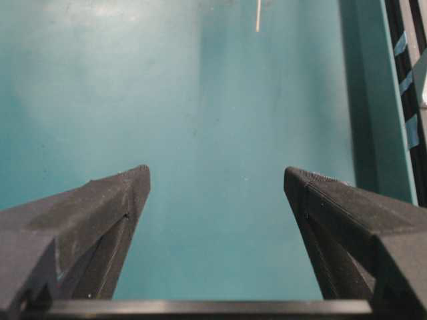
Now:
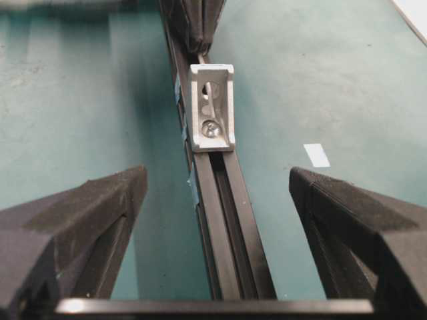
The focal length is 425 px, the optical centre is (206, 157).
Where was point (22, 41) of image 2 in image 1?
out of view
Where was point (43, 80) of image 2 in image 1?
[274, 14]
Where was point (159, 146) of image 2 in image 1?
[371, 87]
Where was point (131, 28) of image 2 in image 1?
out of view
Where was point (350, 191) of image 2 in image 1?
on the gripper
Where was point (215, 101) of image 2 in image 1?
out of view
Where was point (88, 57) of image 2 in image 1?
out of view
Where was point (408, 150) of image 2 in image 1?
out of view
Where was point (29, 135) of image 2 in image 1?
[269, 64]
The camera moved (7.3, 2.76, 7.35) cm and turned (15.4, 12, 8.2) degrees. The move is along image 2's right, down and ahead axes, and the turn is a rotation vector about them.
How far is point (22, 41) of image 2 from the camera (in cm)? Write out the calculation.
Match in image 1: out of view, so can't triangulate
Depth ≈ 28.4 cm
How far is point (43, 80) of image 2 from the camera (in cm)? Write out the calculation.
Match in image 1: (274, 14)
Lens distortion: small
Without the rotation = (274, 14) rotated by (-15.4, -12, -8.2) degrees = (171, 132)
Shift in x = 171 - 43 = 128 px
Pixels from centre = 171 - 206 = -35 px
Depth = (focal length * move right - pixels from centre * move ahead) / shift = (425 * 7.3 - (-35) * 7.35) / 128 = (3102.5 - (-257.25)) / 128 = 3359.75 / 128 = 26.2 cm
